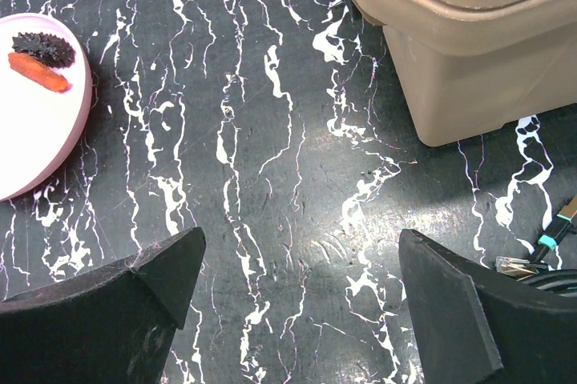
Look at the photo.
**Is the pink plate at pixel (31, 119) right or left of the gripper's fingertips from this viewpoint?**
left

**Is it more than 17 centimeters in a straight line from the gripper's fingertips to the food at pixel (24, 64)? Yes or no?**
Yes

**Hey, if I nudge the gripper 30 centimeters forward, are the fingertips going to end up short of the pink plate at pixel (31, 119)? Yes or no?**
No

